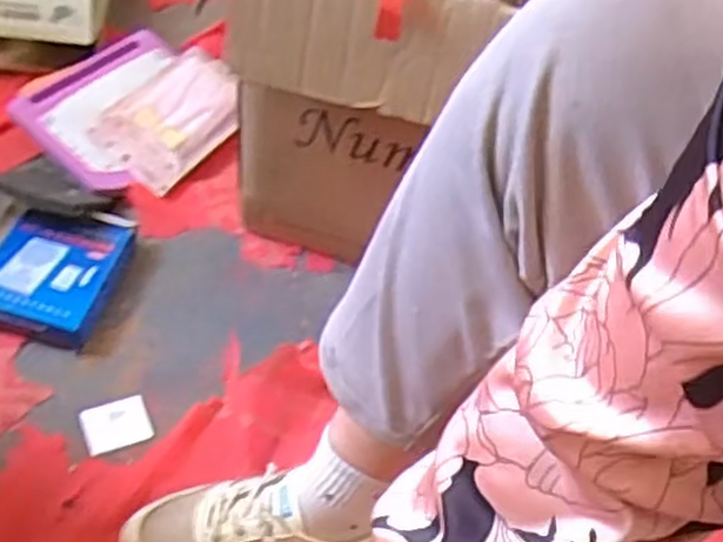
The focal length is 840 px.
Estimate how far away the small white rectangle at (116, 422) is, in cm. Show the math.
Endpoints: (83, 436), (150, 417)
True span ≈ 6.2 cm
Apparent span = √((150 - 83)² + (436 - 417)²) = 70 px
Distance = focal length · true span / apparent span = 840 · 6.2 / 70 = 74.4 cm
